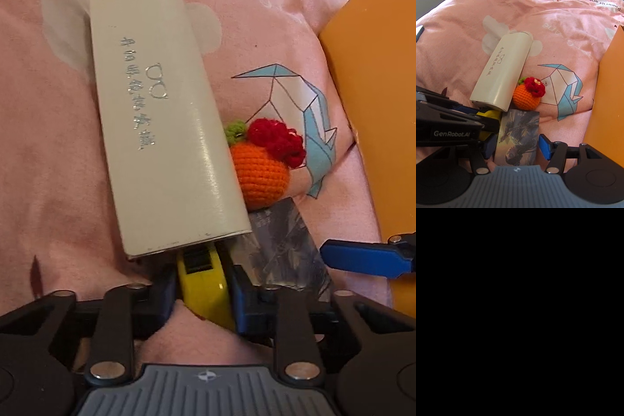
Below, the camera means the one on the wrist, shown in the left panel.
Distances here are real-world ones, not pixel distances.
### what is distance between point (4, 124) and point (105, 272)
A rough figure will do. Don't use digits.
seven centimetres

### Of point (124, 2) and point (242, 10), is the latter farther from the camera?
yes

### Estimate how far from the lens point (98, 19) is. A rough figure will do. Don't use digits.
sixteen centimetres

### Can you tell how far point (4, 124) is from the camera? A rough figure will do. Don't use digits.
ten centimetres

